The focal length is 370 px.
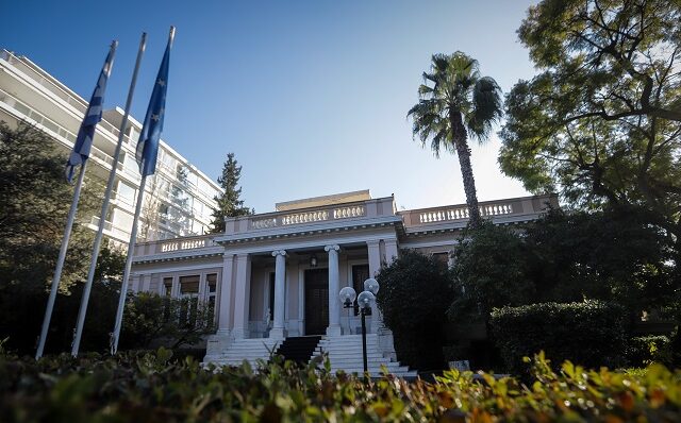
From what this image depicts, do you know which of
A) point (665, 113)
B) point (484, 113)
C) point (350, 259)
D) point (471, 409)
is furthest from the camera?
point (350, 259)

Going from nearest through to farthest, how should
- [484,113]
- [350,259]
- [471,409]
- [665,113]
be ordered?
[471,409] < [665,113] < [484,113] < [350,259]

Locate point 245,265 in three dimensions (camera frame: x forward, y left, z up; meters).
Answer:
(18.23, 4.70, -2.65)

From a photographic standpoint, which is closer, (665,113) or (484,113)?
(665,113)

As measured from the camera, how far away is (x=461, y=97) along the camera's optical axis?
54.6ft

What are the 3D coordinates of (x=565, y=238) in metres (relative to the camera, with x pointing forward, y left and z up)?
(13.20, -8.04, -0.97)

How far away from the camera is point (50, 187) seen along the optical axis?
1269cm

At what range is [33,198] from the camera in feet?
40.1

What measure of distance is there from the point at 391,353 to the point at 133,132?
35.1 meters

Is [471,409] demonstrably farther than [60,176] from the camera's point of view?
No

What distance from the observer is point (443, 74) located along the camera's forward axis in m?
17.2

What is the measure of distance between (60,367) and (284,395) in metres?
2.46

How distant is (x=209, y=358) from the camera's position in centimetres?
1616

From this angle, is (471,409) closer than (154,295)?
Yes

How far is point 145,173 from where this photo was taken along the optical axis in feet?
33.1

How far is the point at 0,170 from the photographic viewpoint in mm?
11578

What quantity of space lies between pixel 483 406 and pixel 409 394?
2.01 feet

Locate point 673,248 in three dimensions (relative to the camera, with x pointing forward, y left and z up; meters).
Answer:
(12.26, -11.02, -1.22)

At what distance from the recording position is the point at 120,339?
17.0 metres

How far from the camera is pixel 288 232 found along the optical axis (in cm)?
1789

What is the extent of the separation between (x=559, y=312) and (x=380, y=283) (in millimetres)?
7330

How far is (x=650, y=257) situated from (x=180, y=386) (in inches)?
569

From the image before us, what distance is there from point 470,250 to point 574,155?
770 cm
